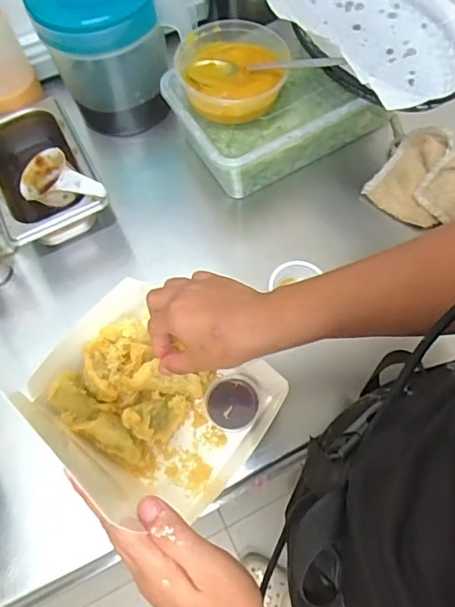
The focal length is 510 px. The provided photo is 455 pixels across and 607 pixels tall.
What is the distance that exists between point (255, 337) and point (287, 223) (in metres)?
0.255

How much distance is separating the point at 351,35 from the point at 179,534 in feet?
1.670

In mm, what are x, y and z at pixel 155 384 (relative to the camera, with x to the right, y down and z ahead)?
(-63, 71, 445)

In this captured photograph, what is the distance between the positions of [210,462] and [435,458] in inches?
9.14

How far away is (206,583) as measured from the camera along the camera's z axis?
28.4 centimetres

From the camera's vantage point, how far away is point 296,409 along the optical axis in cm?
56.0

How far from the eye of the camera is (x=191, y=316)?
0.377 m

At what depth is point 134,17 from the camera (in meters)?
0.470

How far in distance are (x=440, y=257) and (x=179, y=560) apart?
0.247 meters

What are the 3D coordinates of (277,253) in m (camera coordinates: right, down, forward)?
(0.058, -0.059, 0.595)

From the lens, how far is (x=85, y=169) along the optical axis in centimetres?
52.6

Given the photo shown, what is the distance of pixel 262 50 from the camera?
516 millimetres

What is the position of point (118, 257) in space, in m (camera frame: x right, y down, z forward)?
(-0.126, -0.054, 0.585)

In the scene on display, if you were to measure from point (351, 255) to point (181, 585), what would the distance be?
41.6cm

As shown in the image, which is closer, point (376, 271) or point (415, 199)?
point (376, 271)

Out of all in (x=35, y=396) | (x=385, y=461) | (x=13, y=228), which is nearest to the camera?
(x=385, y=461)

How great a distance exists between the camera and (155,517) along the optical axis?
0.301 meters

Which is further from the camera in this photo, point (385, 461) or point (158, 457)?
point (158, 457)

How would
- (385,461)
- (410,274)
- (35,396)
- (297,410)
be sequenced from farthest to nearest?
(297,410), (35,396), (410,274), (385,461)

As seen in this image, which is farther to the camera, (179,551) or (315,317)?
(315,317)

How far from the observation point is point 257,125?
0.515 metres

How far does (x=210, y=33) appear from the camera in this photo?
1.724ft

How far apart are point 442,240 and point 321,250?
257mm
